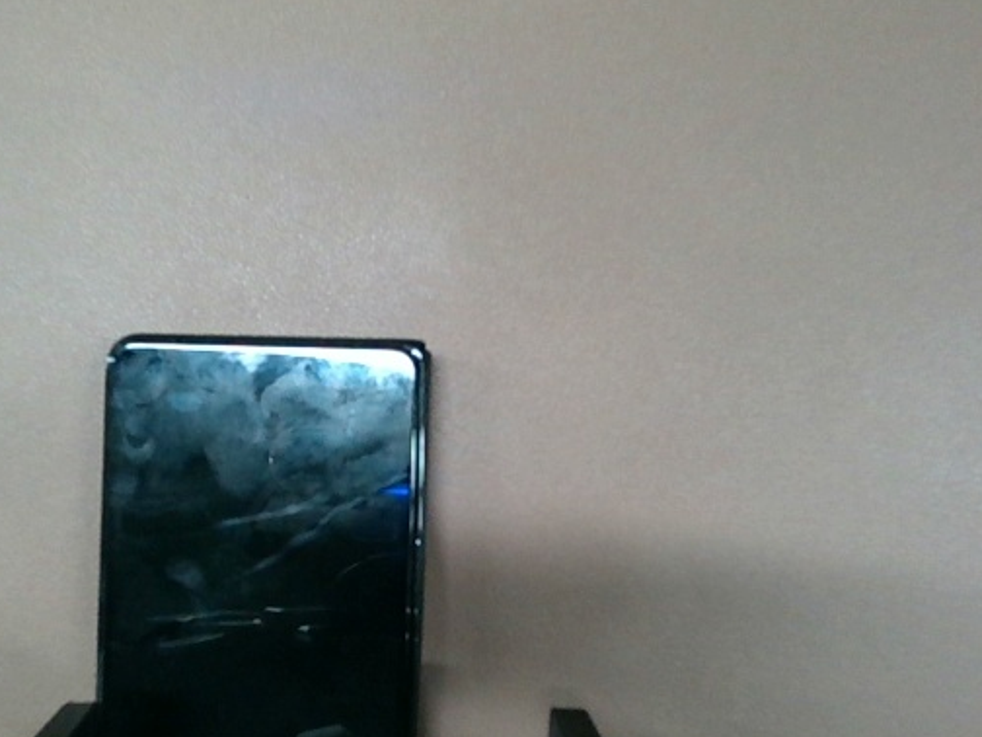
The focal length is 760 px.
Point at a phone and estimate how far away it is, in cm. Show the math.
Pixel: (258, 654)
Edge pixels: (99, 624), (419, 633)
Size in the image = sqrt((419 - 99)^2 + (633 - 624)^2) = 320 px
True size ≈ 7.2 cm
Depth = focal length * true size / size in the image = 760 * 7.2 / 320 = 17.1 cm
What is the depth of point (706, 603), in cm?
17.3
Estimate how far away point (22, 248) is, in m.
0.178
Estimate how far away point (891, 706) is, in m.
0.172
